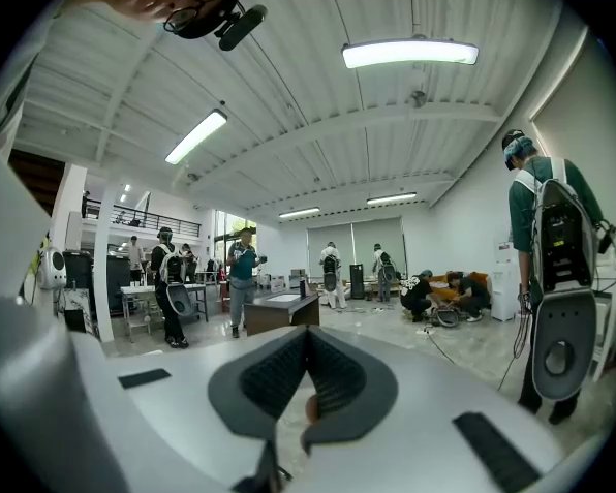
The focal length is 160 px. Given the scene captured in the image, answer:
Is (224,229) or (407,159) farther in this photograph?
(224,229)

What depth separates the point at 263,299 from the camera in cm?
152.7

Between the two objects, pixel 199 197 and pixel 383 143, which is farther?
pixel 199 197

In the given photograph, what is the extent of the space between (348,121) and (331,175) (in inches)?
59.70

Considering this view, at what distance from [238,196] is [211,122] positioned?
2638mm

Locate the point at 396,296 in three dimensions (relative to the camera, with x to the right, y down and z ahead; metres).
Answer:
(2.731, 1.524, 4.294)

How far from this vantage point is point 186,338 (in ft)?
6.090

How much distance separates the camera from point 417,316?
2.250 m

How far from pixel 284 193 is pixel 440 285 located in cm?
454.2

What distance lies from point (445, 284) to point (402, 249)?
73.34 inches

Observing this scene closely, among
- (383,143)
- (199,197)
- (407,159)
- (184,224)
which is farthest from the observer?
(184,224)

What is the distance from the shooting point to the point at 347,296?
15.084ft

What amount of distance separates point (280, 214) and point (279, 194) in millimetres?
712

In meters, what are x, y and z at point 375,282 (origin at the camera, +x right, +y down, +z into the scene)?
(2.099, 1.117, 4.521)

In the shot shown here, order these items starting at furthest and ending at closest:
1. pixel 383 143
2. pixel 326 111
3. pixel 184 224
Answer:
pixel 184 224 → pixel 383 143 → pixel 326 111

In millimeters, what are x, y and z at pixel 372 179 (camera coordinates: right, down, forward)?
(1469, -1540, 3252)

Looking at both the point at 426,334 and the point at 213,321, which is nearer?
the point at 426,334

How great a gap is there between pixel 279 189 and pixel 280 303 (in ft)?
9.777

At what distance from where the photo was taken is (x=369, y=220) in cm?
498.1

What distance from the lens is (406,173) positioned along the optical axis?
291.8 centimetres

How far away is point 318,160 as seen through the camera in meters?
2.606

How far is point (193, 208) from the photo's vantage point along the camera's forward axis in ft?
21.425

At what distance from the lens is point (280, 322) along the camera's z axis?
1200 millimetres
